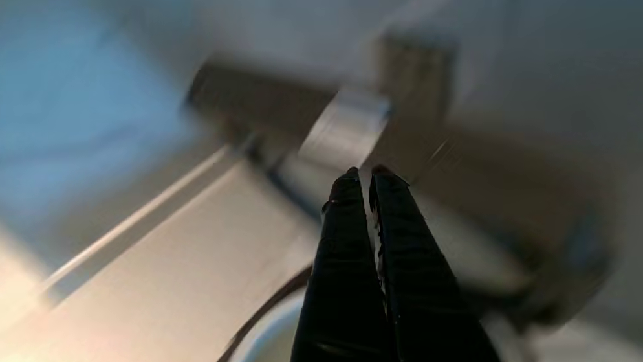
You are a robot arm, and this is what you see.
The camera is separated from point (118, 39) by 0.655 metres.
Looking at point (431, 75) and point (166, 322), the camera sits closer to point (431, 75).
Measured from the camera, the farther of point (170, 107) and point (101, 340) is point (170, 107).
The distance from the camera to point (200, 347) comes out to 0.618 metres.
Point (6, 339) sits 0.674 metres from the camera.
